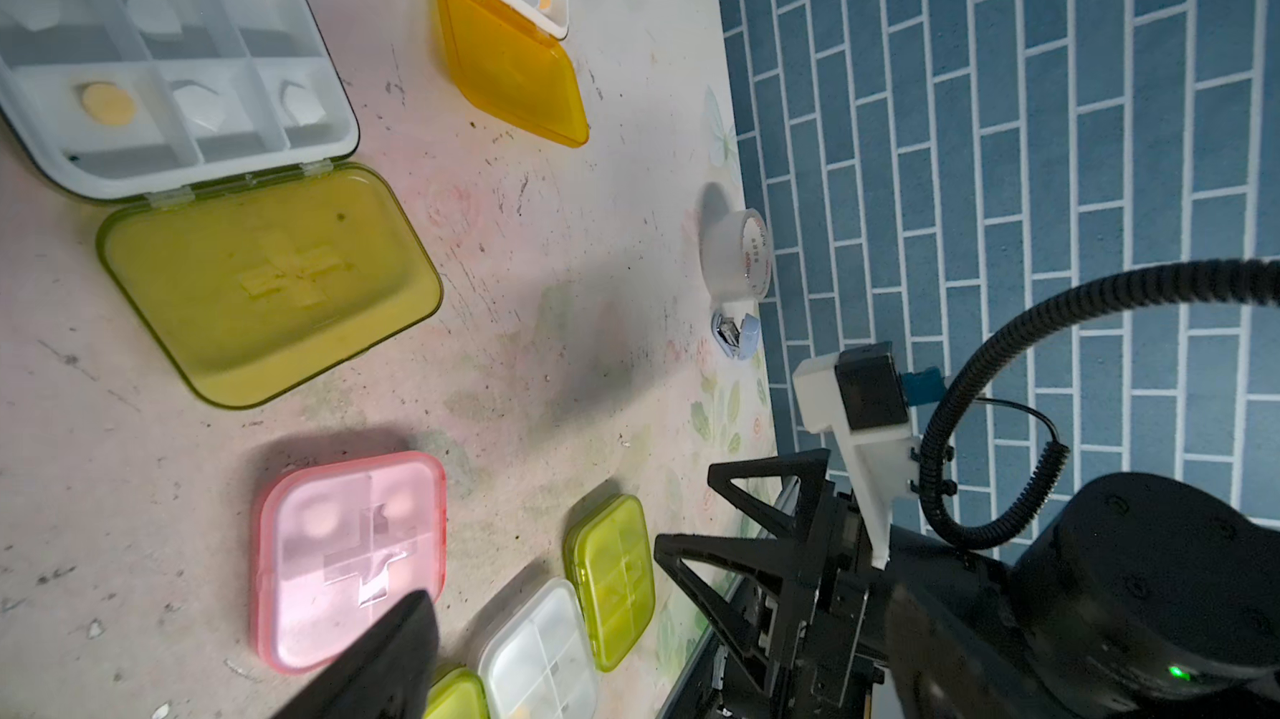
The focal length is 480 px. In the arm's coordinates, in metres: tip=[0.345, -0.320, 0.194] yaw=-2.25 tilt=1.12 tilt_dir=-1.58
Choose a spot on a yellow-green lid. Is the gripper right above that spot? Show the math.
Yellow-green lid: pixel (608, 556)
Where the gripper would land: (289, 499)
Offset right in the image ≈ 0.190 m
Offset up in the image ≈ -0.069 m
Image right, in the arm's axes = (cos(yaw), sin(yaw)) = (cos(-2.25), sin(-2.25)) = (-0.628, -0.778)
Image up, in the arm's axes = (-sin(yaw), cos(yaw)) = (0.778, -0.628)
Move = offset right * image right + offset up * image up = 0.190 * (-0.628, -0.778) + (-0.069) * (0.778, -0.628) = (-0.173, -0.104) m
New position = tip + move = (0.345, -0.320) + (-0.173, -0.104) = (0.172, -0.424) m
Distance to move = sqrt((-0.173)^2 + (-0.104)^2) = 0.202 m
Lined up (within 0.02 m)? 0.202 >= 0.02, so no
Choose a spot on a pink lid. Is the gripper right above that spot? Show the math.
Pink lid: pixel (350, 520)
Where the gripper would land: (289, 499)
Offset right in the image ≈ 0.021 m
Offset up in the image ≈ -0.012 m
Image right, in the arm's axes = (cos(yaw), sin(yaw)) = (cos(-2.25), sin(-2.25)) = (-0.628, -0.778)
Image up, in the arm's axes = (-sin(yaw), cos(yaw)) = (0.778, -0.628)
Move = offset right * image right + offset up * image up = 0.021 * (-0.628, -0.778) + (-0.012) * (0.778, -0.628) = (-0.023, -0.009) m
New position = tip + move = (0.345, -0.320) + (-0.023, -0.009) = (0.322, -0.329) m
Distance to move = sqrt((-0.023)^2 + (-0.009)^2) = 0.025 m
Lined up (within 0.02 m)? 0.025 >= 0.02, so no
